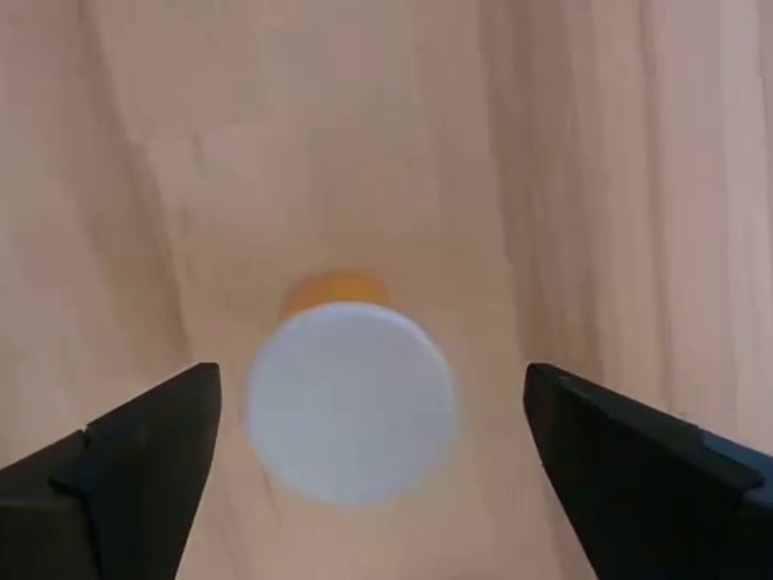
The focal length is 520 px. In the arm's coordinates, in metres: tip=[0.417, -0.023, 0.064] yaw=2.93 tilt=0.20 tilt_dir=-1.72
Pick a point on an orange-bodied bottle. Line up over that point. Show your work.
Orange-bodied bottle: pixel (350, 395)
Where the gripper would land: (379, 382)
Offset right in the image: about -0.007 m
Offset up in the image: about -0.002 m
Image right, in the arm's axes = (cos(yaw), sin(yaw)) = (cos(2.93), sin(2.93)) = (-0.978, 0.210)
Image up, in the arm's axes = (-sin(yaw), cos(yaw)) = (-0.210, -0.978)
Move = offset right * image right + offset up * image up = -0.007 * (-0.978, 0.210) + (-0.002) * (-0.210, -0.978) = (0.007, 0.000) m
Goal = tip + move = (0.417, -0.023) + (0.007, 0.000) = (0.424, -0.023) m
Distance to move = sqrt(0.007^2 + 0.000^2) = 0.007 m
Lined up to begin with (within 0.02 m)? 0.007 < 0.02, so yes
